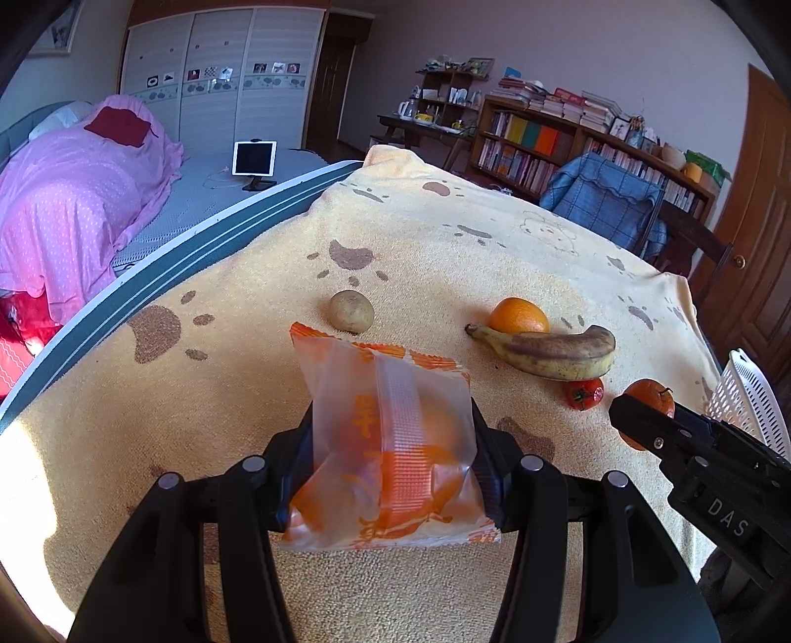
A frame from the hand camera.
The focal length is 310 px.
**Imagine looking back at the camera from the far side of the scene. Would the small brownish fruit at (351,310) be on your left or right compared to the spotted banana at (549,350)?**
Right.

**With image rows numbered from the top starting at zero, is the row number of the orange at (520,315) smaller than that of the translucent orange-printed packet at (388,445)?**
Yes.

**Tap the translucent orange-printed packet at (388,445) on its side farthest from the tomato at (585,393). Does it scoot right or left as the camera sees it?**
Right.

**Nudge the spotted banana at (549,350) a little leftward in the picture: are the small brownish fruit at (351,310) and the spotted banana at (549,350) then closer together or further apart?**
Closer together.

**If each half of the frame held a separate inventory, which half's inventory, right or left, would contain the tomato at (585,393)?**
Right.

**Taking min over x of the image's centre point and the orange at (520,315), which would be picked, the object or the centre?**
The centre.

